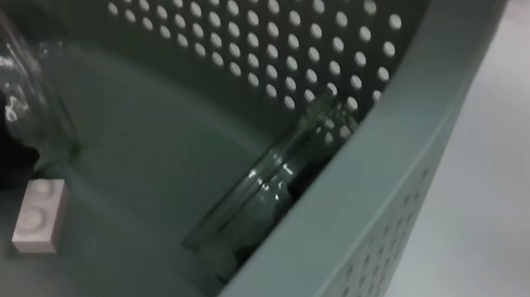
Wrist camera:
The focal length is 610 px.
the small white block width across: 2 centimetres
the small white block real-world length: 3 centimetres
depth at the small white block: 26 centimetres
